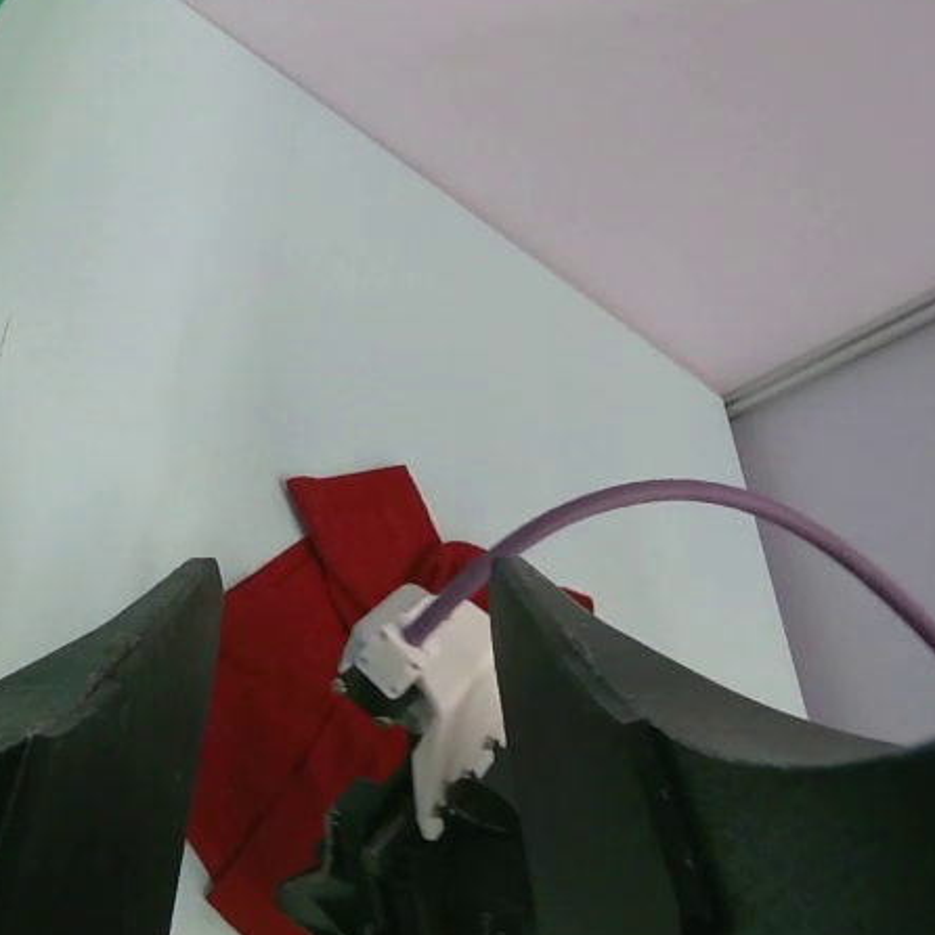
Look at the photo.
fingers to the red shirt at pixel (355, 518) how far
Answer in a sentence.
The distance from the fingertips to the red shirt at pixel (355, 518) is 38.0 cm.
